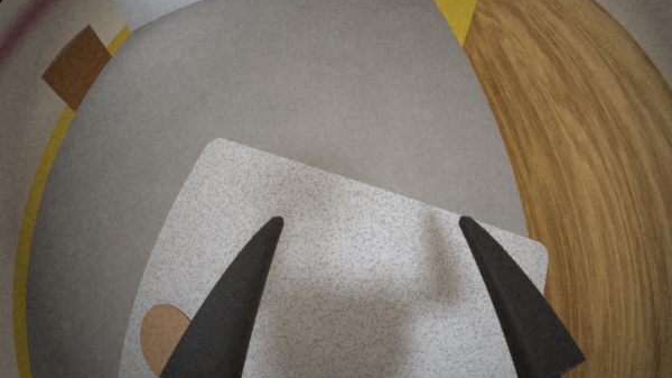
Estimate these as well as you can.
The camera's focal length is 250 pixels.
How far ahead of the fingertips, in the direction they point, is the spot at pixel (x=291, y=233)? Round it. 5 centimeters
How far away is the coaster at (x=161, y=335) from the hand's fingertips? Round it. 23 centimeters
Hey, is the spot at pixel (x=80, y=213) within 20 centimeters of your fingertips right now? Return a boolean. false
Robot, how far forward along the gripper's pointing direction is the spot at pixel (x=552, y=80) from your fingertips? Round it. 27 centimeters
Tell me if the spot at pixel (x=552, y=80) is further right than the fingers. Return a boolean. true
